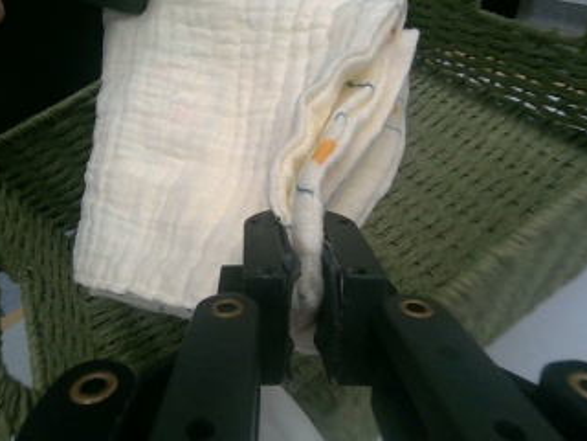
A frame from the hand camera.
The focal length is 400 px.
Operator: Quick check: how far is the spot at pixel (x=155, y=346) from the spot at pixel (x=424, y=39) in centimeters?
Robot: approximately 34.8 centimeters
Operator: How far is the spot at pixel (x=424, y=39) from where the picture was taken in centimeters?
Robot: approximately 37.5 centimeters
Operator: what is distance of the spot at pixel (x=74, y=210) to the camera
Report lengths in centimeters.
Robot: approximately 31.4 centimeters
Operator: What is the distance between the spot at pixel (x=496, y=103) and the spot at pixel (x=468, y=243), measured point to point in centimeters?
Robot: approximately 14.4 centimeters
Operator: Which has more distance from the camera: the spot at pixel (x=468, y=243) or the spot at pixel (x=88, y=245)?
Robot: the spot at pixel (x=468, y=243)
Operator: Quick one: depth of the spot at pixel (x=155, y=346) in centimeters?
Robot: approximately 25.9 centimeters
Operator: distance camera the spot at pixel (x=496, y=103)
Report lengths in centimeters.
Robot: approximately 34.0 centimeters
